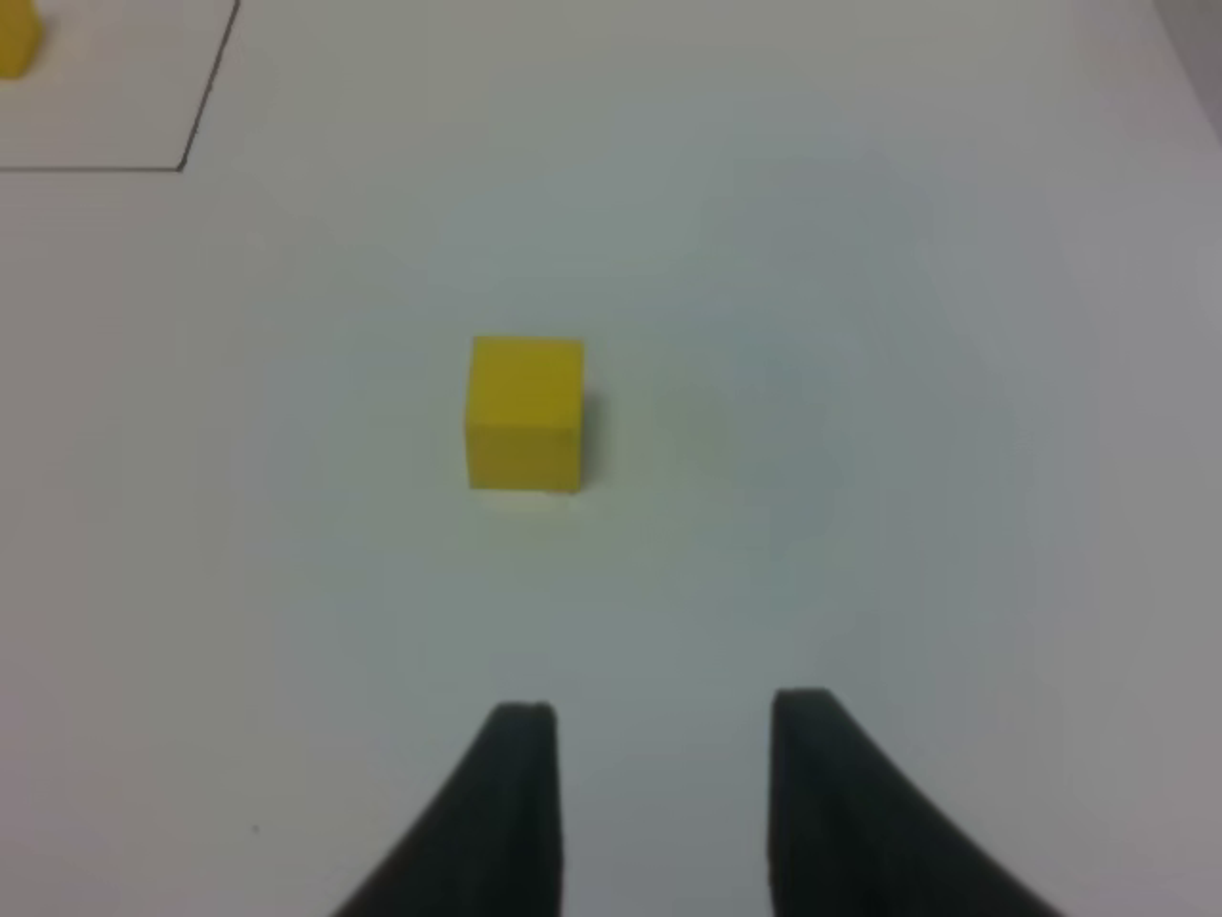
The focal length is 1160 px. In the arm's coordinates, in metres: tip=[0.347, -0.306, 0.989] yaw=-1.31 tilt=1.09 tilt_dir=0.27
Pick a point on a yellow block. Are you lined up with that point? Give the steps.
Yellow block: at (524, 411)
Spot straight below the gripper: below the image
Error right in the image ≈ -0.027 m
Error up in the image ≈ 0.211 m
Image right, in the arm's axes = (cos(yaw), sin(yaw)) = (cos(-1.31), sin(-1.31)) = (0.258, -0.966)
Image up, in the arm's axes = (-sin(yaw), cos(yaw)) = (0.966, 0.258)
Move = error right × image right + error up × image up = -0.027 × (0.258, -0.966) + 0.211 × (0.966, 0.258) = (0.197, 0.081) m
Target = tip + move = (0.347, -0.306) + (0.197, 0.081) = (0.544, -0.225) m
Distance to move = √(0.197² + 0.081²) = 0.213 m
Lined up (within 0.02 m)? 0.213 ≥ 0.02, so no
